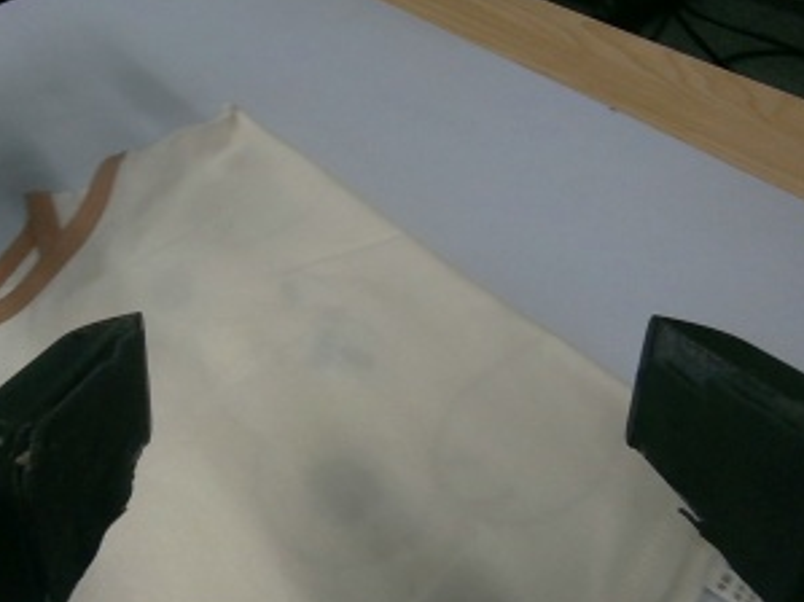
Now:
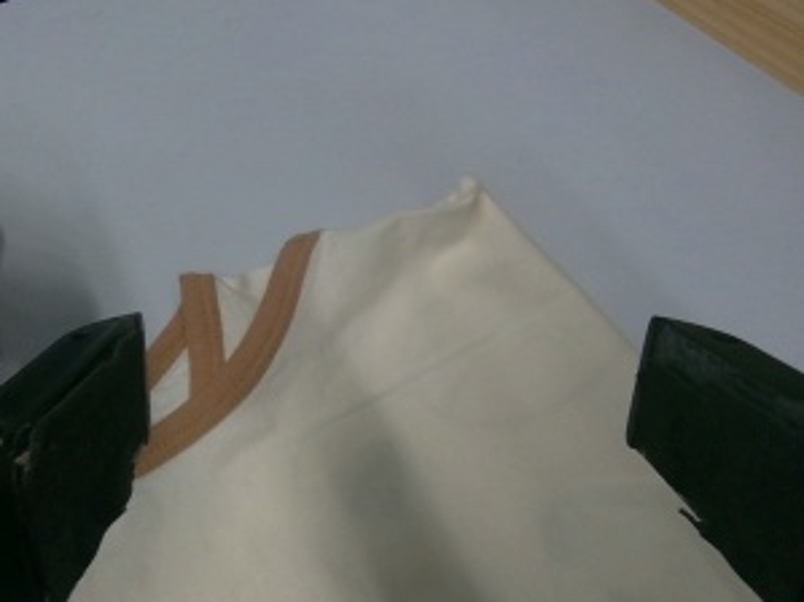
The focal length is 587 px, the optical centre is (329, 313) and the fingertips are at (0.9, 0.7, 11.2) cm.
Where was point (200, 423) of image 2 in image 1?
[25, 299]
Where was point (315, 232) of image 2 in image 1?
[121, 154]
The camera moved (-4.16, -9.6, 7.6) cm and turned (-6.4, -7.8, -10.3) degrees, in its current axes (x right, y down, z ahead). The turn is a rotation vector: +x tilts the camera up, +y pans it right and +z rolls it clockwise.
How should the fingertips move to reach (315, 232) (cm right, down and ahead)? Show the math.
In image 1: (121, 154)
Lens distortion: small
Corrected for the turn = (121, 154) rotated by (6.4, 7.8, 10.3) degrees = (238, 60)
Parallax in y = 60 - 232 = -172 px
Pixels from centre = 60 - 313 = -253 px
Depth = (focal length * move down - pixels from centre * move ahead) / parallax = (587 * (-9.6) - (-253) * 7.6) / (-172) = (-5635.2 - (-1922.8)) / (-172) = -3712.4 / (-172) = 21.6 cm
Right of the camera = (x - centre x) * depth / focal length = (315 - 329) * 21.6 / 587 = -0.5 cm
Down from the camera = (y - centre y) * depth / focal length = (232 - 313) * 21.6 / 587 = -3.0 cm
From the fingertips = (right, down, depth) - fingertips = (-0.5, -3.0, 21.6) - (0.9, 0.7, 11.2) = (-1.4, -3.7, 10.4) cm
Between the fingers? no
